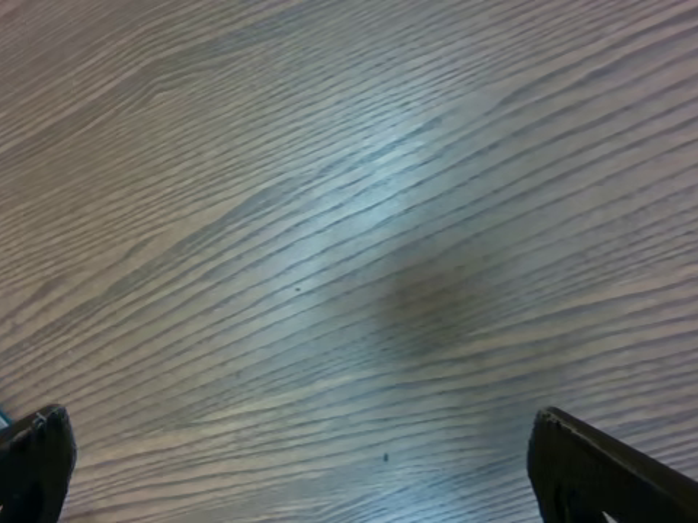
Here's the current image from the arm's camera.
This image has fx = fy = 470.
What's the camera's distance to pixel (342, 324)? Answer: About 277 millimetres
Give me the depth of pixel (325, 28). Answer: About 268 millimetres
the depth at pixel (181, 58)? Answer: About 278 millimetres
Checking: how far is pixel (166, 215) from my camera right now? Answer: About 285 millimetres
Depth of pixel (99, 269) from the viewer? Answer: About 292 millimetres
